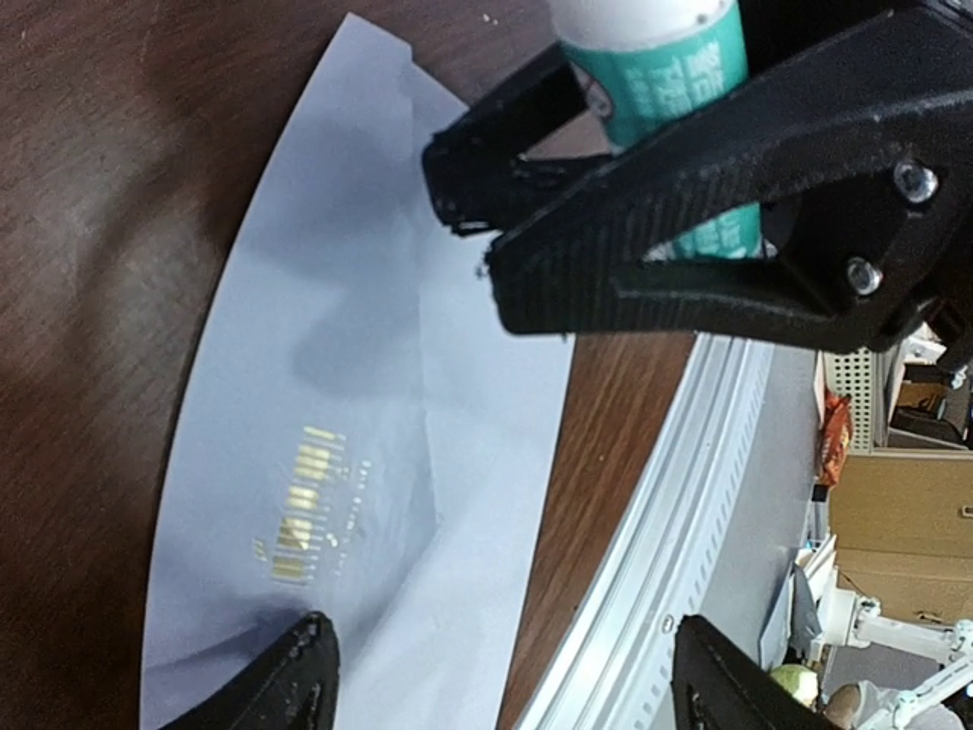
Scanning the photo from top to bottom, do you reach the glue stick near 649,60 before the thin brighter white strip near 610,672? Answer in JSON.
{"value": "yes"}
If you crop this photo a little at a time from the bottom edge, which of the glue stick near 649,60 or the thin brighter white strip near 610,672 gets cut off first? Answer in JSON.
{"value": "the thin brighter white strip"}
